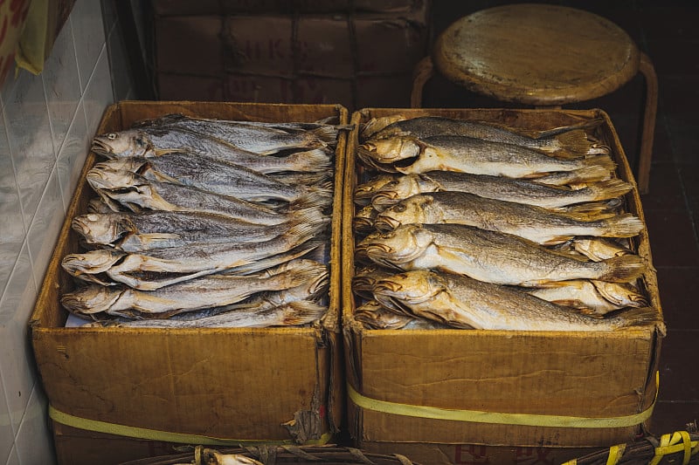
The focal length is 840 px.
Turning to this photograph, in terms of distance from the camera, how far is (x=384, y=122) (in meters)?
3.15

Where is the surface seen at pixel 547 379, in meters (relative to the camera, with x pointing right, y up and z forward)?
(0.55, -0.41, 2.34)

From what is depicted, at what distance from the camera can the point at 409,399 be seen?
2.38 metres

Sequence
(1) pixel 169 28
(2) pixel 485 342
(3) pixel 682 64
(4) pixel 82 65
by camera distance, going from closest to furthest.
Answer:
(2) pixel 485 342 < (4) pixel 82 65 < (1) pixel 169 28 < (3) pixel 682 64

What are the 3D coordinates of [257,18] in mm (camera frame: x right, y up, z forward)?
(-444, 1032, 4035)

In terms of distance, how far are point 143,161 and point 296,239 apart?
0.62m

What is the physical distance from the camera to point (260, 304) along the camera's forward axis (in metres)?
2.51

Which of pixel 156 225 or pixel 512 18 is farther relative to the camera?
pixel 512 18

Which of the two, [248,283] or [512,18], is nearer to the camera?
[248,283]

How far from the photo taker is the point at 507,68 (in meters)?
3.73

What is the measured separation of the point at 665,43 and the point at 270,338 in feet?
15.0

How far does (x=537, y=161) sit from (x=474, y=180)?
11.1 inches

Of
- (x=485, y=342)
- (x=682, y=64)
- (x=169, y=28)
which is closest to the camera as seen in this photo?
(x=485, y=342)

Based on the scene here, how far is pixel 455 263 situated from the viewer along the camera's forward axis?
2465 millimetres

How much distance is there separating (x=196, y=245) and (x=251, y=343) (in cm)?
45

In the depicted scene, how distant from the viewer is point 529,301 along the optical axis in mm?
2387

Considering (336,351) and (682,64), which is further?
(682,64)

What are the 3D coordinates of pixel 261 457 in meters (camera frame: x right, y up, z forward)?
(-0.24, -0.62, 2.31)

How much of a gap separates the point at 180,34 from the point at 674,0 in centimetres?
406

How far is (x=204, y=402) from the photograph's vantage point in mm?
2416

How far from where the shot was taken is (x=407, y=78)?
13.7 ft

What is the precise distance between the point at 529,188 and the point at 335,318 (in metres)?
0.89

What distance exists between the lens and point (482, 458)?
8.22ft
